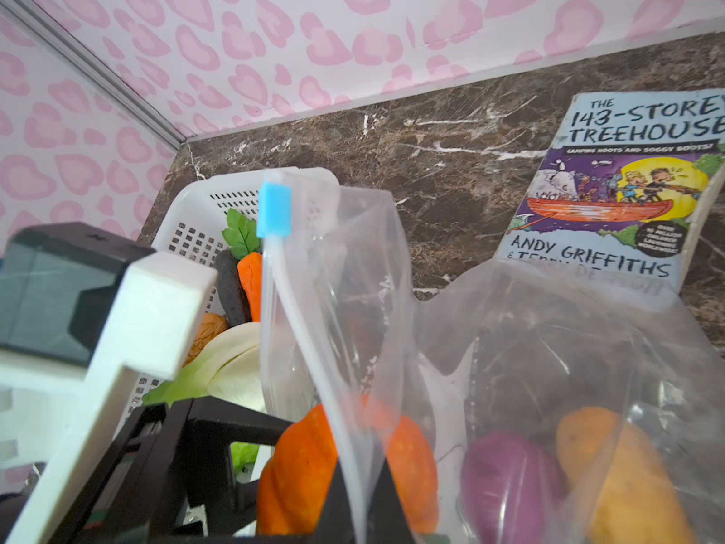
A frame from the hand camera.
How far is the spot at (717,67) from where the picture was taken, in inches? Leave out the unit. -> 11.7
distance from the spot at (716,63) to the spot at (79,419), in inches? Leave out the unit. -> 20.5
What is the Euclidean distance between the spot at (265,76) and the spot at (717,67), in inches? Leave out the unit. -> 22.7
